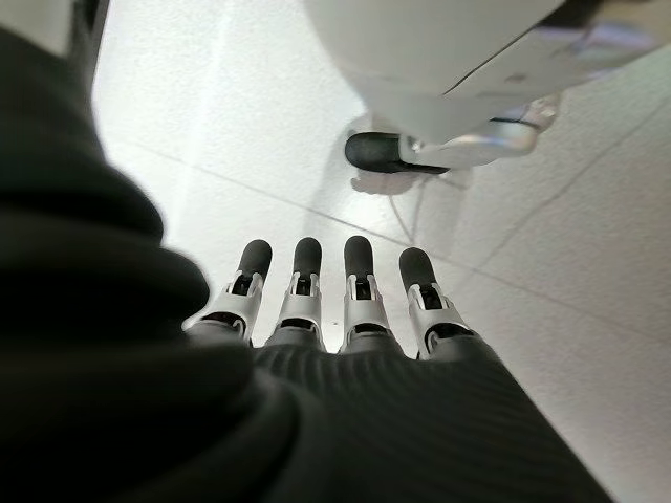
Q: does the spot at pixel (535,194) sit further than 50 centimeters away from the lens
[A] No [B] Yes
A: [A] No
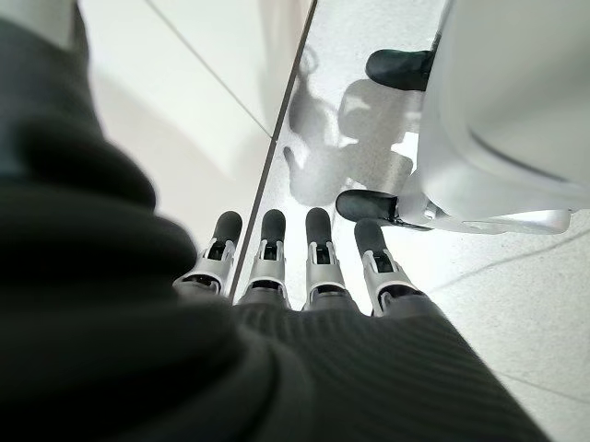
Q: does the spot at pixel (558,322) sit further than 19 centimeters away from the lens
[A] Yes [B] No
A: [A] Yes
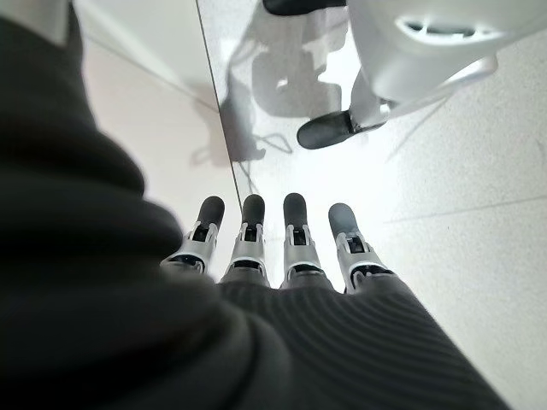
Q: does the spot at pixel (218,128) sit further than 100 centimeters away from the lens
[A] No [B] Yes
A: [A] No
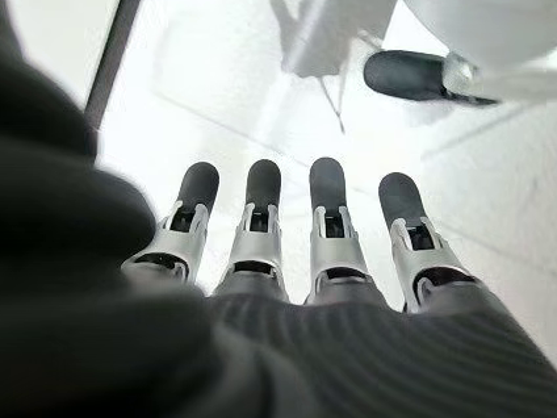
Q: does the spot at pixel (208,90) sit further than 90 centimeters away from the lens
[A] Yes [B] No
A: [B] No
